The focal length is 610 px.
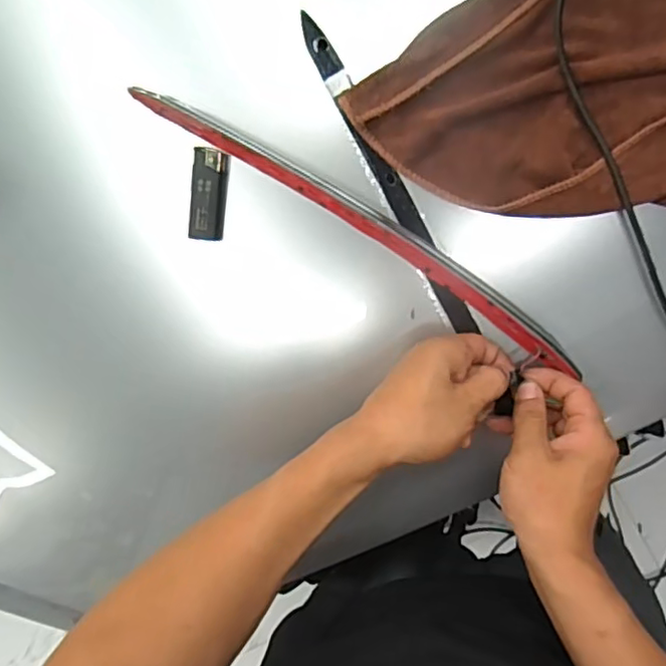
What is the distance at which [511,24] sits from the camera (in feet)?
1.387

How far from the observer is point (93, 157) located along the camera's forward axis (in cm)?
186.4

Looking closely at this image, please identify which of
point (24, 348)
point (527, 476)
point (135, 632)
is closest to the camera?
point (135, 632)

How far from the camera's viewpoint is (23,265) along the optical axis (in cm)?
185.5

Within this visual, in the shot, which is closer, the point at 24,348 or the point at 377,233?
the point at 377,233

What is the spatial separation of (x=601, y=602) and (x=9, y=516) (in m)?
1.272

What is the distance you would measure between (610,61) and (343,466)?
339 millimetres

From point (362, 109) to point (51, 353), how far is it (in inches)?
70.27

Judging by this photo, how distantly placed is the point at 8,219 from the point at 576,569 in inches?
71.77

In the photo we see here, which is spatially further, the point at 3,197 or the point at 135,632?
the point at 3,197

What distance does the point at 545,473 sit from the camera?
0.402 metres

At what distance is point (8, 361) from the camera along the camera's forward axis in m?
1.996

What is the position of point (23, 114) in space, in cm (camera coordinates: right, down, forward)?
(-85.5, -60.8, 179.9)

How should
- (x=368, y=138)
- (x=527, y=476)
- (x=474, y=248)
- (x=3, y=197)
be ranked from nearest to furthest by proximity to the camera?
1. (x=527, y=476)
2. (x=368, y=138)
3. (x=474, y=248)
4. (x=3, y=197)

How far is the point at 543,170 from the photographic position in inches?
17.00

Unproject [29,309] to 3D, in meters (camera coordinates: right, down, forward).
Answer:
(-0.914, -0.068, 1.941)

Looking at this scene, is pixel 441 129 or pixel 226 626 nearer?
pixel 226 626

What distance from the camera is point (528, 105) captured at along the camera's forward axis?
0.432 meters

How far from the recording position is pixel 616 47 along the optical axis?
422mm

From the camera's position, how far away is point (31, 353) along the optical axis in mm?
1966

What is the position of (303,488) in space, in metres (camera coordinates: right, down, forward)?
(-0.018, 0.100, 0.391)

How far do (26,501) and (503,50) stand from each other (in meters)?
1.303

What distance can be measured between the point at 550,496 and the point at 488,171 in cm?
23.4
